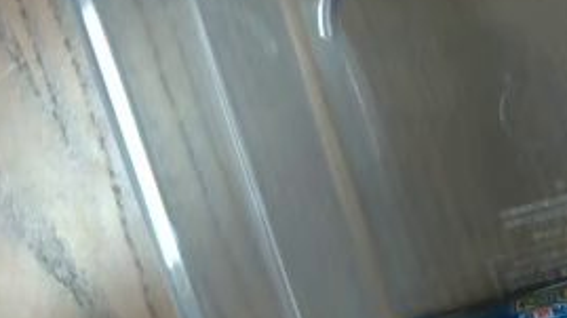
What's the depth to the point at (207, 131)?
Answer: Roughly 20.0 centimetres.
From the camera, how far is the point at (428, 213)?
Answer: Roughly 18.7 centimetres.
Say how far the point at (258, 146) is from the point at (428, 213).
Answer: Roughly 5.2 centimetres.
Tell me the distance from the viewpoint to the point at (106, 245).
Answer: Roughly 21.5 centimetres.
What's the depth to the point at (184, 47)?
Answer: Roughly 19.8 centimetres.
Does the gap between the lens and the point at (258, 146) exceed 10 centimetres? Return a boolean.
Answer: True
